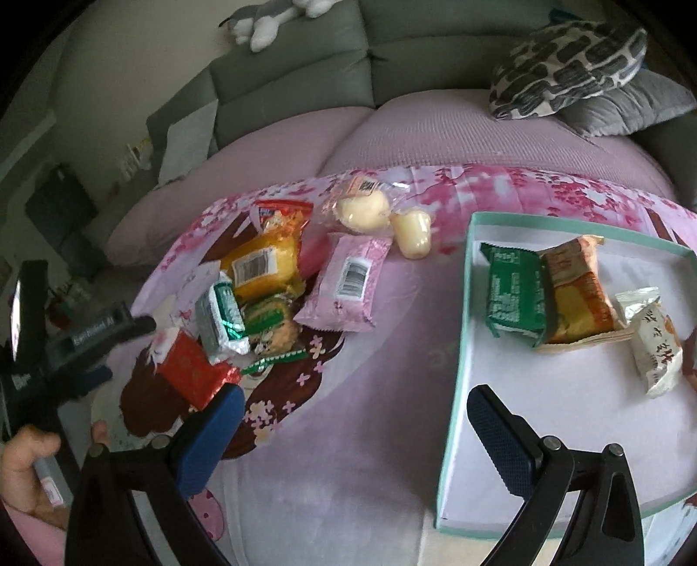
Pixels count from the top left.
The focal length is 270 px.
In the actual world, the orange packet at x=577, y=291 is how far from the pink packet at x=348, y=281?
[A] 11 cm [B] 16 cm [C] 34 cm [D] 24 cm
B
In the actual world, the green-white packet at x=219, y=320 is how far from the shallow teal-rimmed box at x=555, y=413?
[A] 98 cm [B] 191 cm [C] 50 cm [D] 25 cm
D
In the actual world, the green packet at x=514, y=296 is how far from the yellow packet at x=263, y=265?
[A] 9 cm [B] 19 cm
B
